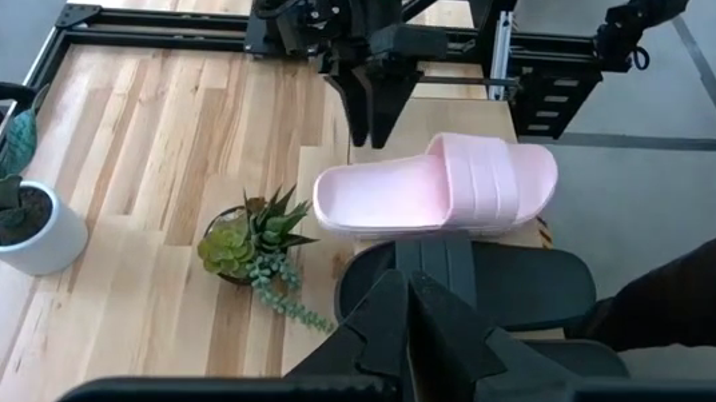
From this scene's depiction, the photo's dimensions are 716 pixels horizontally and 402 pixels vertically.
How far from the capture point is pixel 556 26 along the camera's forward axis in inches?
88.74

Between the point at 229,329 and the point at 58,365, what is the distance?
19.3cm

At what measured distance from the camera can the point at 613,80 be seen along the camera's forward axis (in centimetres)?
216.9

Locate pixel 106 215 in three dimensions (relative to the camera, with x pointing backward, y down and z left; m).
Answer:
(-0.608, 0.021, 0.348)

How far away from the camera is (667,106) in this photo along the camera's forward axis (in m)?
2.097

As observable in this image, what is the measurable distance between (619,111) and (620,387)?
2.413m

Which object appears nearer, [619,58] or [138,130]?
[138,130]

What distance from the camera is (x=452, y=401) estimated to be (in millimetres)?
64

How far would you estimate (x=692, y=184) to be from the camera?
6.046 ft

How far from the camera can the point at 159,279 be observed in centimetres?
56.2

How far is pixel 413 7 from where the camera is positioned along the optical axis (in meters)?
0.720

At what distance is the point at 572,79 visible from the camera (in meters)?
0.818

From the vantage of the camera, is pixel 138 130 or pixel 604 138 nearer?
pixel 138 130

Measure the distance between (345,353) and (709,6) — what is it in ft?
11.546

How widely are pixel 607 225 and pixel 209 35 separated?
161.8cm

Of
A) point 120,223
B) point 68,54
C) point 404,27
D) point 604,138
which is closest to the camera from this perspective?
point 404,27

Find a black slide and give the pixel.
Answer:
(478, 281)

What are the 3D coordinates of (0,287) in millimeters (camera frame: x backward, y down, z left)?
(-547, 109, 445)
